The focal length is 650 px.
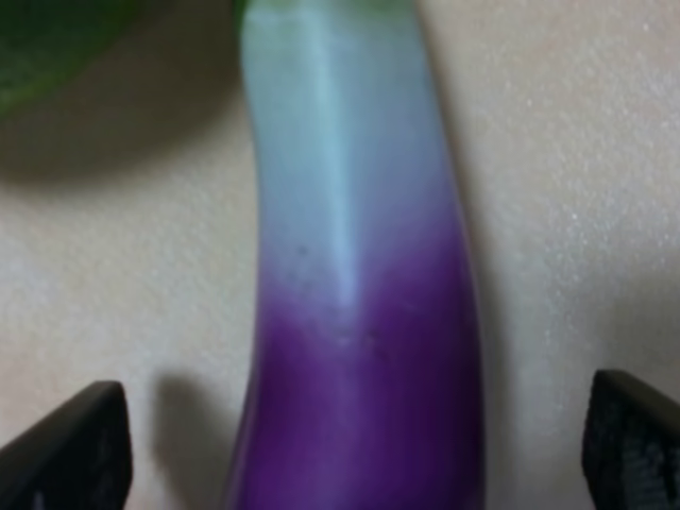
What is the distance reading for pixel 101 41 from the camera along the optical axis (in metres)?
0.099

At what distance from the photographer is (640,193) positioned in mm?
134

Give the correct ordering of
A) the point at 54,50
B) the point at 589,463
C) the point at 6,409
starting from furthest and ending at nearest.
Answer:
the point at 6,409 → the point at 589,463 → the point at 54,50

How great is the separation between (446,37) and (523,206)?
0.121 feet

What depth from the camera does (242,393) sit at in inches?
5.48

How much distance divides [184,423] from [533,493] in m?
0.078

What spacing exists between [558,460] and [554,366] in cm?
2.2

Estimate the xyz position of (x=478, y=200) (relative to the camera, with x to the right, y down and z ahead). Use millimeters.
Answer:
(28, -11, 132)

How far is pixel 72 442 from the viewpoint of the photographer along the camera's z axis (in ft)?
0.303

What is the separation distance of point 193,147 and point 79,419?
0.185 feet

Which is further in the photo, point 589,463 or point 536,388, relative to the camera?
point 536,388

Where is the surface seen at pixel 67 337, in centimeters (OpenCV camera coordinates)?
(-5.7, 1.7, 13.5)

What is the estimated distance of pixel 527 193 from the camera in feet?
0.435

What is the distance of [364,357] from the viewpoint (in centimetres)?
9.0

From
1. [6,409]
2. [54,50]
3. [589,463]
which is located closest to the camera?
[54,50]

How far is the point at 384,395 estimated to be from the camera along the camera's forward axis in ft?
0.296

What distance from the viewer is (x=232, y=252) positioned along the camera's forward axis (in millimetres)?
133

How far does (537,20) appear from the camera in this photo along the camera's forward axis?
0.126 metres

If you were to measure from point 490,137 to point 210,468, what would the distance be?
0.092m

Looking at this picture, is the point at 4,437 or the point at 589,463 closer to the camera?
the point at 589,463

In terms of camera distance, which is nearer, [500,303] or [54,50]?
[54,50]

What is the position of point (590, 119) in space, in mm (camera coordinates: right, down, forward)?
(49, -27, 130)
